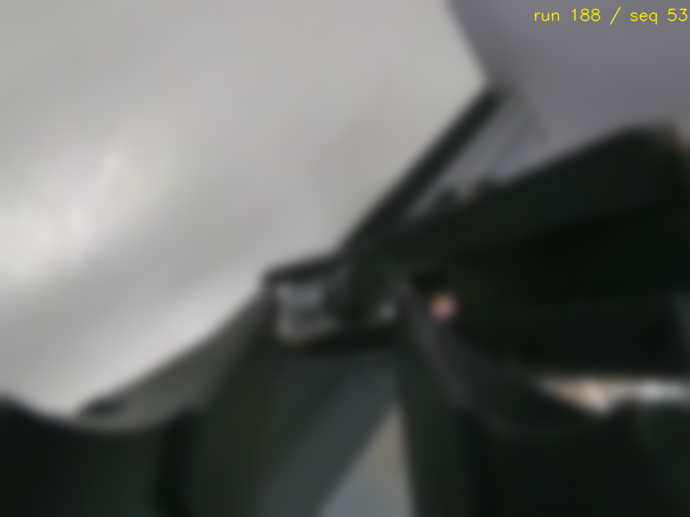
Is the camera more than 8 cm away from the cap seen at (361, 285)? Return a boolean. True
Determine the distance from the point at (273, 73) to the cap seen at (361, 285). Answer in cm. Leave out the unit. 41.1
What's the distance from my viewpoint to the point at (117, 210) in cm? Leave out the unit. 41.4
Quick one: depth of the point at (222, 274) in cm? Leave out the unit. 46.7
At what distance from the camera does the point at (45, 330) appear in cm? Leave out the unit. 38.3
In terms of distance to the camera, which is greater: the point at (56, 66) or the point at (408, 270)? point at (56, 66)
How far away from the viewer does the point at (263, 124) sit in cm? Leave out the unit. 49.4
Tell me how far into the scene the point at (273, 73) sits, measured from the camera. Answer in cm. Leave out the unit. 50.2
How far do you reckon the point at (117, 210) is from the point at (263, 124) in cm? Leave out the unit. 15.3
